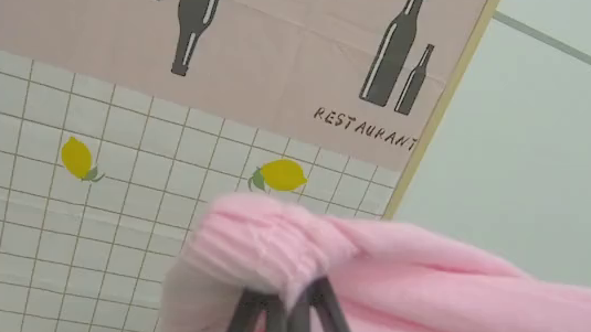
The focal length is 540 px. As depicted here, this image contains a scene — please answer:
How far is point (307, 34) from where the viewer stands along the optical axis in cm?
73.7

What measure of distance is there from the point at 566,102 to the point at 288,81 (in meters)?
0.65

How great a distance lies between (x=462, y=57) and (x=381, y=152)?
173mm

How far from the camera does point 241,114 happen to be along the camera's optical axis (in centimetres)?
74.9

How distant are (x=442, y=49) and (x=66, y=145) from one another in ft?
1.74

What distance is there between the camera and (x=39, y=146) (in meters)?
0.69

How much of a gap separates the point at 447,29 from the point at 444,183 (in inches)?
15.67

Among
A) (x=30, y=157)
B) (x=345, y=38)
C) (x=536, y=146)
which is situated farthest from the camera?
(x=536, y=146)

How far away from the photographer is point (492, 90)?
3.491 ft

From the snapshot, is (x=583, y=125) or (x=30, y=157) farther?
(x=583, y=125)

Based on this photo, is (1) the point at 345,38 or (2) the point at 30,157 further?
(1) the point at 345,38

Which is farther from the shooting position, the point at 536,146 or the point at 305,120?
the point at 536,146

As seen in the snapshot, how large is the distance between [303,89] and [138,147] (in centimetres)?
23.6

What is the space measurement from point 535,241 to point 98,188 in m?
0.96

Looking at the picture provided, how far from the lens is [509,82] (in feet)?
3.50

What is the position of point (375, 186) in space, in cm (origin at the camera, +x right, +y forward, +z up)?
(12.1, 85.0, -3.2)

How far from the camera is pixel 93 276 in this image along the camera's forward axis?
772 millimetres

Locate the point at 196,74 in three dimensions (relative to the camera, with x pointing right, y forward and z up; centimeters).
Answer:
(-13.0, 71.4, 11.8)

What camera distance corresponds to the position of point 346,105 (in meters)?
0.79

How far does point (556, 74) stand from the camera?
3.566 ft

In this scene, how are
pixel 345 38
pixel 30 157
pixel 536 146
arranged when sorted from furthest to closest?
pixel 536 146 > pixel 345 38 > pixel 30 157

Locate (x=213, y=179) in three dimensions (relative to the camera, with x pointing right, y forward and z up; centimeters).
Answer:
(-11.8, 77.0, -1.8)

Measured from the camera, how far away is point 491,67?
1044 mm
